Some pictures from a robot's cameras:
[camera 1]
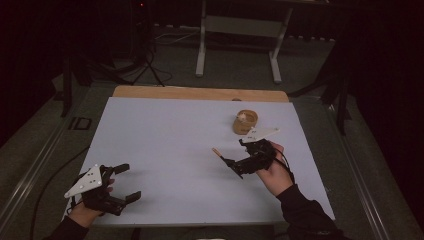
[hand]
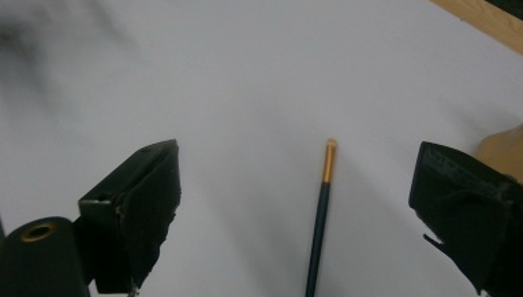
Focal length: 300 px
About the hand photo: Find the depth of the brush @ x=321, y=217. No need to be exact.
23 cm
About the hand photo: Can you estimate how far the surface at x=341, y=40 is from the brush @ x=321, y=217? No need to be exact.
21 cm
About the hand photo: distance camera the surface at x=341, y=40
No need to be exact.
34 cm
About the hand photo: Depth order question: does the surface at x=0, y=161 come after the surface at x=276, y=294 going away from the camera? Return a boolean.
True
